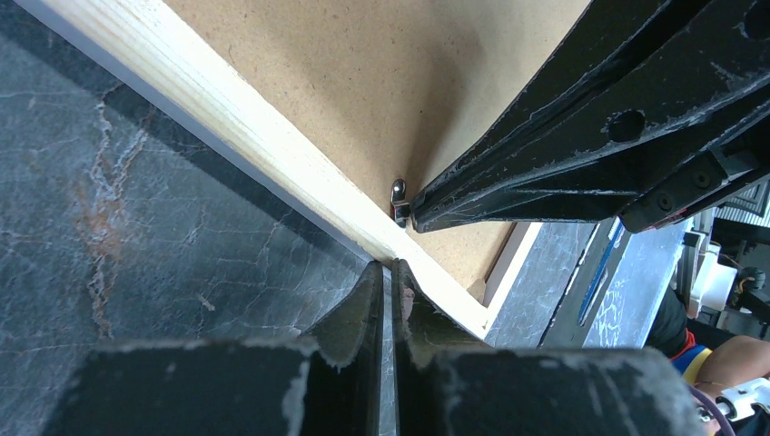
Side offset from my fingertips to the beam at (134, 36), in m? Maybe 0.048 m to the left.
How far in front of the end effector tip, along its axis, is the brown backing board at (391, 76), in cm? The brown backing board at (391, 76) is 4.5 cm ahead.
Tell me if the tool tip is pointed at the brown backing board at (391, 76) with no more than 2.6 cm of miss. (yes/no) no
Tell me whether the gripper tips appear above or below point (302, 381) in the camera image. In the camera image, the gripper tips are above point (302, 381).
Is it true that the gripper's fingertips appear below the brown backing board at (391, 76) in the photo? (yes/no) Yes.
